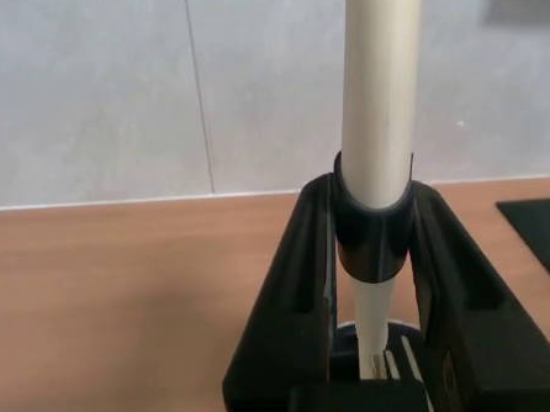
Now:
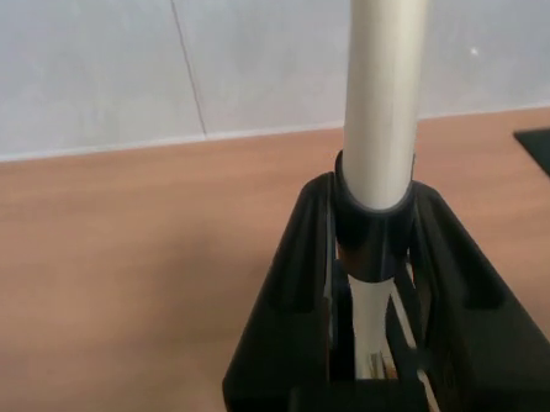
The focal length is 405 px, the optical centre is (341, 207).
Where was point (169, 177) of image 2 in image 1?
[178, 229]
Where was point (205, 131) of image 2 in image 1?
[213, 188]
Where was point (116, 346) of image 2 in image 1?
[124, 392]
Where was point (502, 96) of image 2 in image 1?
[486, 168]
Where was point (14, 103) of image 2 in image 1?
[40, 154]
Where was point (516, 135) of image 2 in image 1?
[498, 204]
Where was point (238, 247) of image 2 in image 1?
[241, 300]
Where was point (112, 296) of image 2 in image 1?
[122, 343]
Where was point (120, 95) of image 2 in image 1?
[138, 152]
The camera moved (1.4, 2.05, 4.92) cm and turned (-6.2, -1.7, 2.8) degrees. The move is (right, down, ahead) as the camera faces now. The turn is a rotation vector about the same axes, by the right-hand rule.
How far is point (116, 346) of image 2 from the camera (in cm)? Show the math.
Same point in image 1: (124, 392)
Lens distortion: small
Corrected for the turn = (124, 392) rotated by (6.2, 1.7, -2.8) degrees = (156, 348)
Shift in x = 156 - 116 = 40 px
Pixels from centre = 156 - 341 = -185 px
Depth = (focal length * move right - pixels from centre * move ahead) / shift = (405 * 1.4 - (-185) * 4.92) / 40 = (567 - (-910.2)) / 40 = 1477.2 / 40 = 36.9 cm
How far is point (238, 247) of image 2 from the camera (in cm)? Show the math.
Same point in image 1: (241, 300)
Lens distortion: small
Corrected for the turn = (241, 300) rotated by (6.2, 1.7, -2.8) degrees = (259, 259)
Shift in x = 259 - 238 = 21 px
Pixels from centre = 259 - 341 = -82 px
Depth = (focal length * move right - pixels from centre * move ahead) / shift = (405 * 1.4 - (-82) * 4.92) / 21 = (567 - (-403.44)) / 21 = 970.44 / 21 = 46.2 cm
